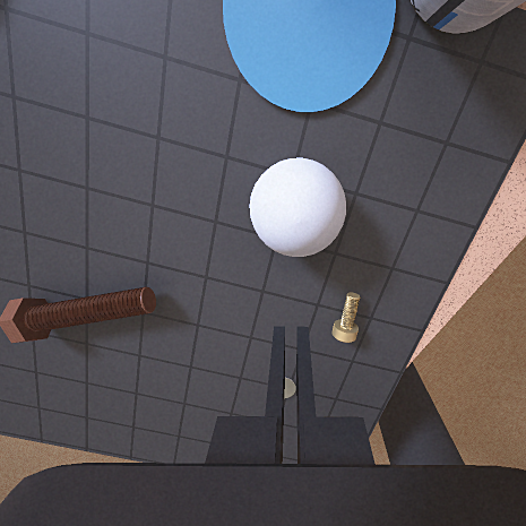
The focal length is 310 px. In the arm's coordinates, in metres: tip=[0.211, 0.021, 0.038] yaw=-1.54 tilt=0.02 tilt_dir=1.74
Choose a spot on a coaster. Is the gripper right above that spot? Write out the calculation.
Coaster: pixel (308, 33)
Going straight down, the gripper lands at: (294, 248)
Gap right in the picture ~ 0.006 m
Gap up in the picture ~ 0.125 m
Picture right, in the arm's axes = (cos(yaw), sin(yaw)) = (cos(-1.54), sin(-1.54)) = (0.031, -1.000)
Picture up, in the arm's axes = (-sin(yaw), cos(yaw)) = (1.000, 0.031)
Move = gap right * picture right + gap up * picture up = 0.006 * (0.031, -1.000) + 0.125 * (1.000, 0.031) = (0.125, -0.002) m
Target = tip + move = (0.211, 0.021) + (0.125, -0.002) = (0.336, 0.019) m
Length of the move = sqrt(0.125**2 + (-0.002)**2) = 0.125 m
Lined up (within 0.02 m)? 0.125 >= 0.02, so no
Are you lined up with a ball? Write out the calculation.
Ball: pixel (298, 207)
Going straight down, the gripper lands at: (294, 248)
Gap right in the picture ~ 0.002 m
Gap up in the picture ~ 0.040 m
Picture right, in the arm's axes = (cos(yaw), sin(yaw)) = (cos(-1.54), sin(-1.54)) = (0.031, -1.000)
Picture up, in the arm's axes = (-sin(yaw), cos(yaw)) = (1.000, 0.031)
Move = gap right * picture right + gap up * picture up = 0.002 * (0.031, -1.000) + 0.040 * (1.000, 0.031) = (0.040, -0.001) m
Target = tip + move = (0.211, 0.021) + (0.040, -0.001) = (0.251, 0.020) m
Length of the move = sqrt(0.040**2 + (-0.001)**2) = 0.040 m
Lined up (within 0.02 m)? 0.040 >= 0.02, so no
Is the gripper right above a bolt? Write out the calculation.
Bolt: pixel (346, 325)
Going straight down, the gripper lands at: (294, 248)
Gap right in the picture ~ 0.039 m
Gap up in the picture ~ -0.055 m
Picture right, in the arm's axes = (cos(yaw), sin(yaw)) = (cos(-1.54), sin(-1.54)) = (0.031, -1.000)
Picture up, in the arm's axes = (-sin(yaw), cos(yaw)) = (1.000, 0.031)
Move = gap right * picture right + gap up * picture up = 0.039 * (0.031, -1.000) + (-0.055) * (1.000, 0.031) = (-0.054, -0.041) m
Target = tip + move = (0.211, 0.021) + (-0.054, -0.041) = (0.157, -0.020) m
Length of the move = sqrt((-0.054)**2 + (-0.041)**2) = 0.068 m
Lined up (within 0.02 m)? 0.068 >= 0.02, so no
